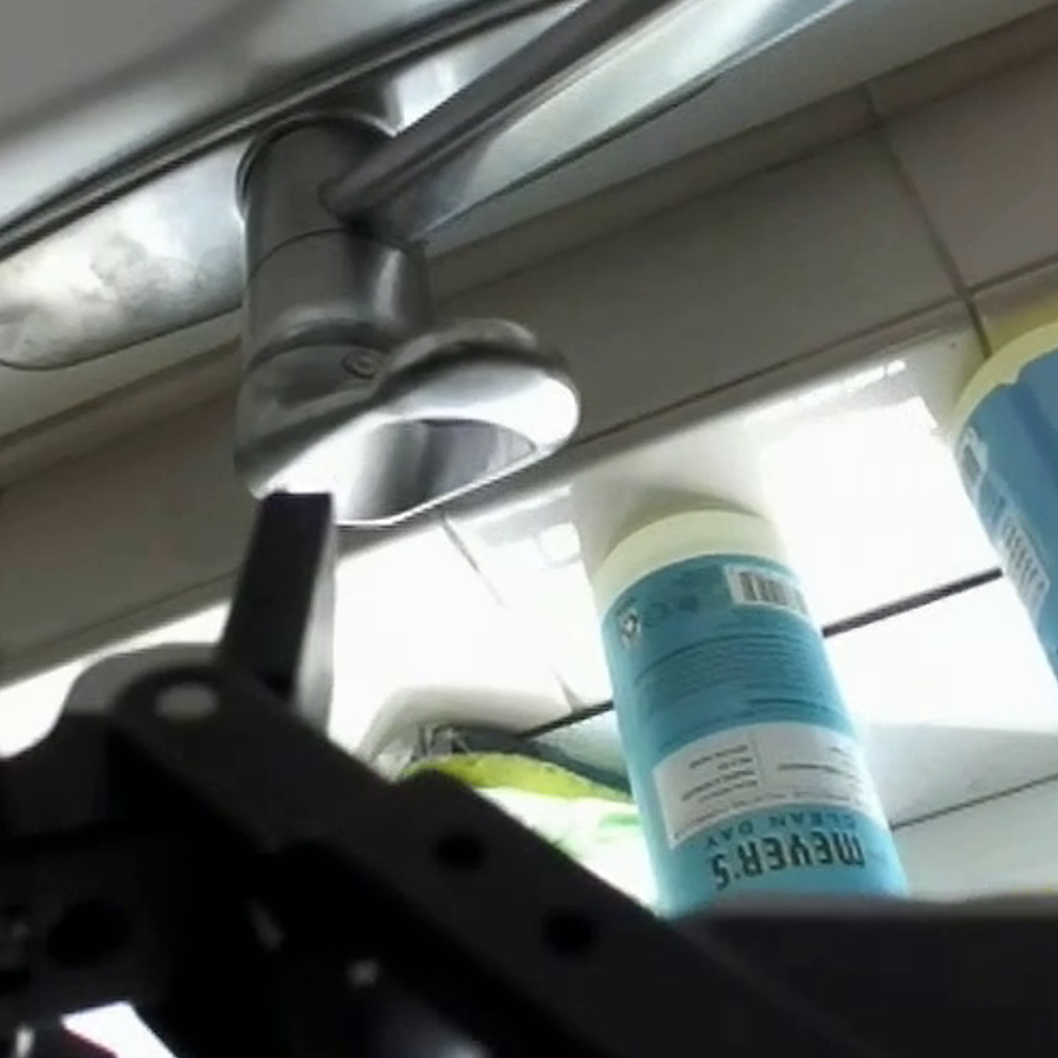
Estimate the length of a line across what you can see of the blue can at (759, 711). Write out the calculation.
True span: about 5.8 cm
Edge pixels: (624, 743), (840, 692)
Span in the image = sqrt((840 - 624)^2 + (743 - 692)^2) = 222 px
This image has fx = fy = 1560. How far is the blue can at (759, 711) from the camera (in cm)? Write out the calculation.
Depth = focal length * true span / span in the image = 1560 * 5.8 / 222 = 40.8 cm
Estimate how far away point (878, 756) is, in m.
0.545
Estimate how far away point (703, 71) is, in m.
0.282
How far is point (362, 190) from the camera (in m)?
0.386
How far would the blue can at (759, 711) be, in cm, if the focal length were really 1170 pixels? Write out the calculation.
Depth = focal length * true span / span in the image = 1170 * 5.8 / 222 = 30.6 cm
